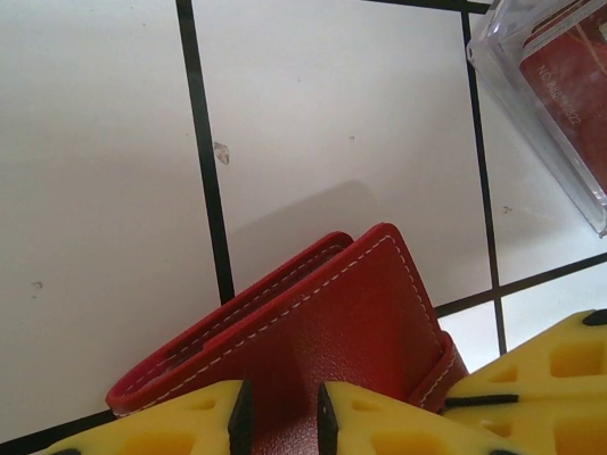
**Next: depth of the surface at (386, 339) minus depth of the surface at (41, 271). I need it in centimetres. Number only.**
2.1

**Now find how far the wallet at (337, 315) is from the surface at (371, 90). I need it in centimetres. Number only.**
7.0

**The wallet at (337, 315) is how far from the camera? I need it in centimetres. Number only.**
10.4

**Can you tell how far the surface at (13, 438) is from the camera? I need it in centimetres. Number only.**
8.6

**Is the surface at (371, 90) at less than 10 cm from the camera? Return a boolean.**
false

